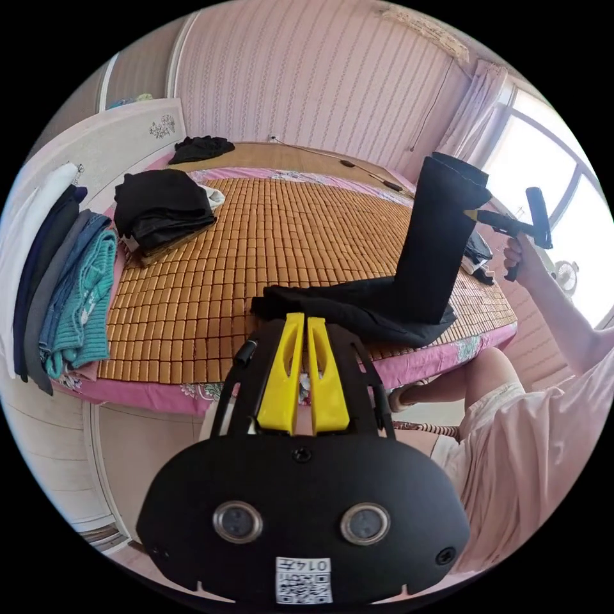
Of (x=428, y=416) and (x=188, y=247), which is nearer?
(x=188, y=247)

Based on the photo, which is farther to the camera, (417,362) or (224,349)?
(417,362)

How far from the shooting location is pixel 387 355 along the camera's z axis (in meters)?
0.351

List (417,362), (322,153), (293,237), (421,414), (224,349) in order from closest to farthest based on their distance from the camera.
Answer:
(224,349) < (417,362) < (293,237) < (421,414) < (322,153)

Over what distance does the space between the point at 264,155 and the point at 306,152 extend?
41.1 cm

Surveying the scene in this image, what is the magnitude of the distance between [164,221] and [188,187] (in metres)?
0.142

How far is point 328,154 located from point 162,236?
1.563 meters

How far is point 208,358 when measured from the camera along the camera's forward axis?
0.276m

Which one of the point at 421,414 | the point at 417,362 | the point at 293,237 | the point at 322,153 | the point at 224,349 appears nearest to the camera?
the point at 224,349

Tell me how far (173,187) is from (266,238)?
1.022 ft

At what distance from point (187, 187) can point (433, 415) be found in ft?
5.021

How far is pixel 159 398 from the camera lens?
0.234 m

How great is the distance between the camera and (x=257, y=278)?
37.8cm

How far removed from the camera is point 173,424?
1.793 feet

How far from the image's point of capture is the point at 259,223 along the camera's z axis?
18.92 inches

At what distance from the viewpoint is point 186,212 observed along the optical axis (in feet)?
1.063

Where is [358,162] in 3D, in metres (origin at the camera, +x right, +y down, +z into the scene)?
(0.449, -1.352, 1.246)

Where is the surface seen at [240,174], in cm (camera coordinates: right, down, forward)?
(-32.1, -65.3, 66.7)

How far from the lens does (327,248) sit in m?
0.488

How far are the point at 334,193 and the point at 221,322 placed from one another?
2.465 feet

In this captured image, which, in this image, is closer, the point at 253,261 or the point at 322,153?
the point at 253,261

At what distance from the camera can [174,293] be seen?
0.316 meters

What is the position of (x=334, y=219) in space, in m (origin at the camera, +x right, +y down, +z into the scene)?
(0.091, -0.331, 0.585)
